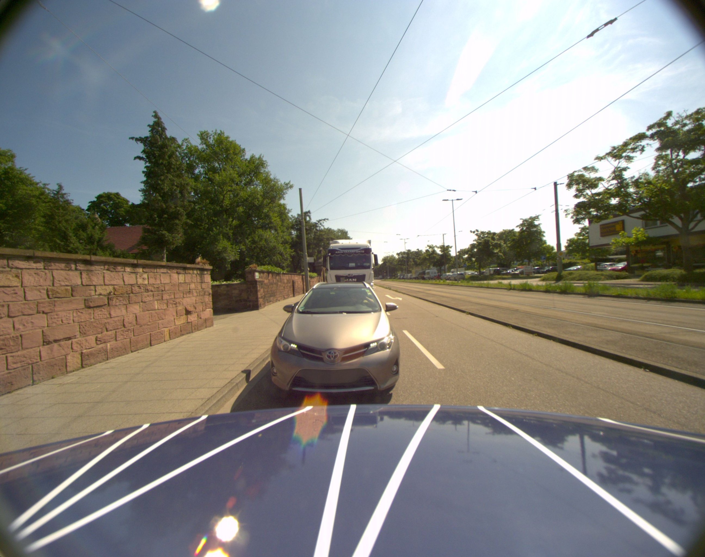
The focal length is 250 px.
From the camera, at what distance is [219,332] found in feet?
25.8

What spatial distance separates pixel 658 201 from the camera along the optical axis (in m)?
16.0

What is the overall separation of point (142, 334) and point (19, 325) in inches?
80.6

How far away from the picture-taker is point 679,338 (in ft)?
17.1

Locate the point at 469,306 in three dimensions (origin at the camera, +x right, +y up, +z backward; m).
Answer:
(5.66, -1.21, -12.09)

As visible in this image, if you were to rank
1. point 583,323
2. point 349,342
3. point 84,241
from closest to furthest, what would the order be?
point 349,342 < point 583,323 < point 84,241

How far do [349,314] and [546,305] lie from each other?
1021cm

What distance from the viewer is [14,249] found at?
2418 cm

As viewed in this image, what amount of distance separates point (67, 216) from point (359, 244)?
32322 mm

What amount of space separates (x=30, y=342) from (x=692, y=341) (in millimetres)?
11645

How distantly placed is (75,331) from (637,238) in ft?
118

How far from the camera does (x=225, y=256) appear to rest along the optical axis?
75.2 feet

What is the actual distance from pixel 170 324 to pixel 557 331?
32.4 feet

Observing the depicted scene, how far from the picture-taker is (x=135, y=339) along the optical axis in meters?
5.25

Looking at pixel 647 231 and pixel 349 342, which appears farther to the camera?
pixel 647 231

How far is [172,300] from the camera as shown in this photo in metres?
6.40

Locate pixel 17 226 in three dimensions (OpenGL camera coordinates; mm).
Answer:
(-32052, 5174, -23611)

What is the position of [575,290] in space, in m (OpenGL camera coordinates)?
(11.68, -0.50, -13.06)

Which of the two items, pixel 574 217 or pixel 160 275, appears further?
pixel 574 217

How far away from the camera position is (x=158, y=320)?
589 centimetres

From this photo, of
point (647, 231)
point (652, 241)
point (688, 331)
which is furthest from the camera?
point (647, 231)

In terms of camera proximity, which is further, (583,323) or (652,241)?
(652,241)

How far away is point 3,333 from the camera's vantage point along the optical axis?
3.31 metres
